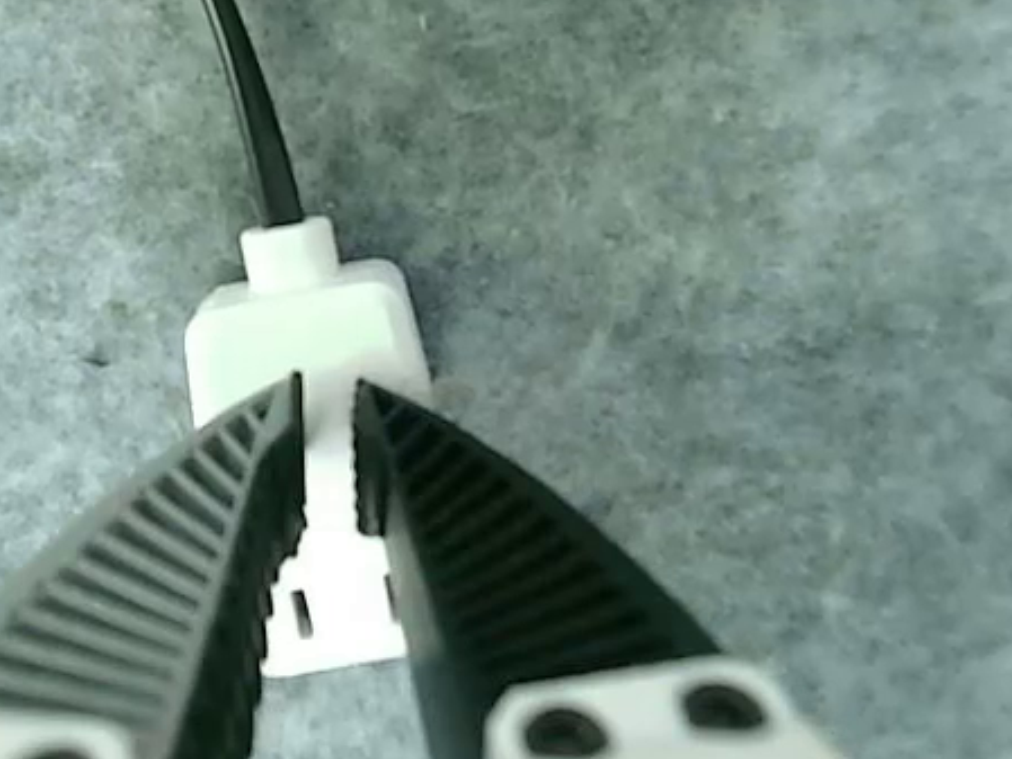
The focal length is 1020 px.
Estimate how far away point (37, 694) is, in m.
0.075
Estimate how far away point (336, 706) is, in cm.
14.2
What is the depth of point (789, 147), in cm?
12.0
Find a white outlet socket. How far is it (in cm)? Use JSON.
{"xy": [309, 336], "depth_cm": 12.0}
